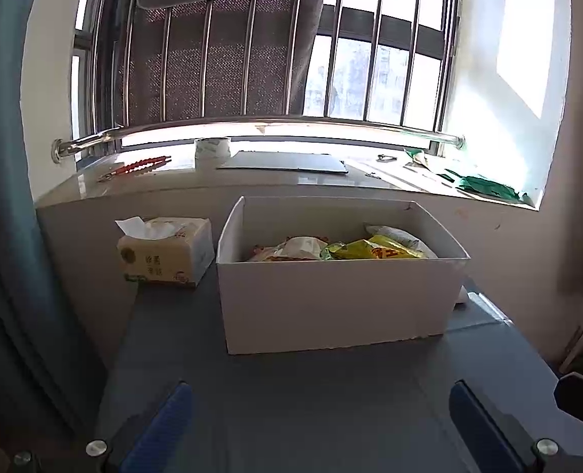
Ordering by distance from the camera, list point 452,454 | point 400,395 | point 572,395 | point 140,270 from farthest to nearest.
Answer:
point 140,270
point 400,395
point 452,454
point 572,395

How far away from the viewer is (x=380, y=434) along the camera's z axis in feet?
0.786

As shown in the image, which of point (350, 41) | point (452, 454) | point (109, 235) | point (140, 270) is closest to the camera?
point (452, 454)

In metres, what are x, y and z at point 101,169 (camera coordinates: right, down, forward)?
(-0.523, -0.205, 0.734)

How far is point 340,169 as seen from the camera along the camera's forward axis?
666 millimetres

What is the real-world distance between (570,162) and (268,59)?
2.931 ft

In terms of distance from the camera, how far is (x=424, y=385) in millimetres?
293

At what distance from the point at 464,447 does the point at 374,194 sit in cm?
45.5

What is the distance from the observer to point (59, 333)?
49.9cm

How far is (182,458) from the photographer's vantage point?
0.211 meters

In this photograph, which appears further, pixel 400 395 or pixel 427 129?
pixel 427 129

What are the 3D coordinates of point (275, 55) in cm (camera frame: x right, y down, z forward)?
(-6.0, -55.4, 83.4)

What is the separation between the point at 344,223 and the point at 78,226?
51.1cm

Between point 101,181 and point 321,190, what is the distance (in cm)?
49.4

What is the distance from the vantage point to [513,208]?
613 mm

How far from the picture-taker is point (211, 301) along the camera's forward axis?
424 millimetres

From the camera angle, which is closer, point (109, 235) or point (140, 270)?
point (140, 270)

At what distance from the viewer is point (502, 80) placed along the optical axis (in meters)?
0.709

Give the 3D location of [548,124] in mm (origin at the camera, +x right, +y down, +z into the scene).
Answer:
(635, -331, 562)

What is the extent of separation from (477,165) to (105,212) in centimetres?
104.1

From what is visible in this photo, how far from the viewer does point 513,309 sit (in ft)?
2.504

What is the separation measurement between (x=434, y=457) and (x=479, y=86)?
107.3 centimetres

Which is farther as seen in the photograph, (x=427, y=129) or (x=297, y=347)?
(x=427, y=129)
